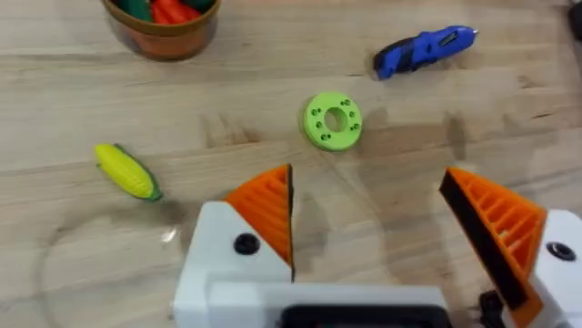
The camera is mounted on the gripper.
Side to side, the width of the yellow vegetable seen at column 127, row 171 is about 3.7cm.
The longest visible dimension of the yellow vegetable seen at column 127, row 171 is 9.5cm.
